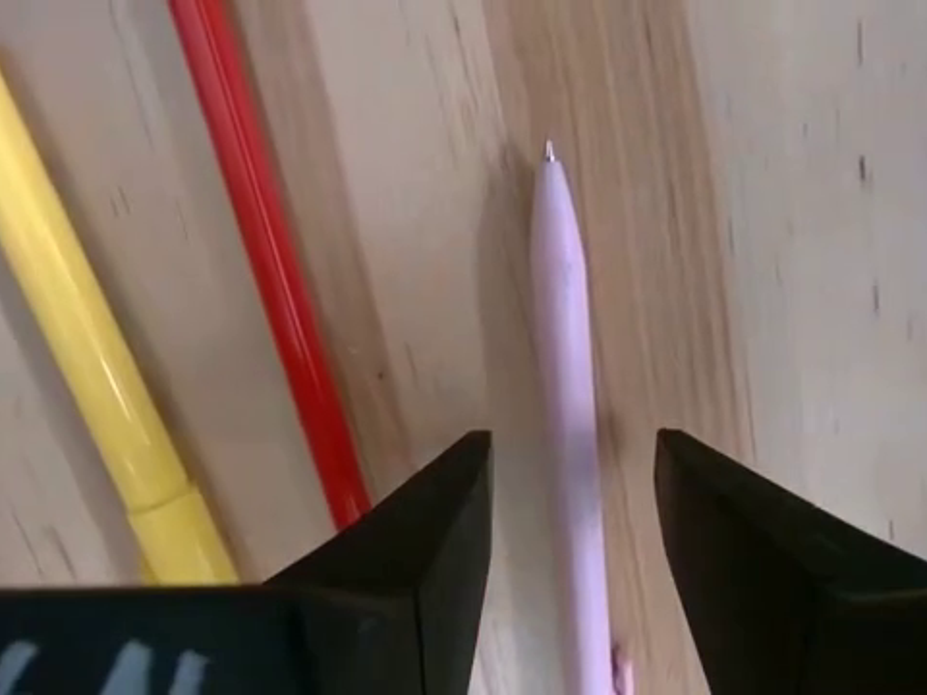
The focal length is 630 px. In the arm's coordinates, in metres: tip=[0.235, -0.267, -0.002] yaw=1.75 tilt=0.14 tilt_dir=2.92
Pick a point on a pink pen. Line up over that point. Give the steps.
Pink pen: pixel (568, 367)
Where the gripper would land: (581, 450)
Gap right in the image ~ -0.002 m
Gap up in the image ~ 0.016 m
Image right, in the arm's axes = (cos(yaw), sin(yaw)) = (cos(1.75), sin(1.75)) = (-0.178, 0.984)
Image up, in the arm's axes = (-sin(yaw), cos(yaw)) = (-0.984, -0.178)
Move = gap right * image right + gap up * image up = -0.002 * (-0.178, 0.984) + 0.016 * (-0.984, -0.178) = (-0.015, -0.005) m
New position = tip + move = (0.235, -0.267) + (-0.015, -0.005) = (0.220, -0.272) m
Distance to move = sqrt((-0.015)**2 + (-0.005)**2) = 0.016 m
Lined up before the move (within 0.02 m)? 0.016 < 0.02, so yes
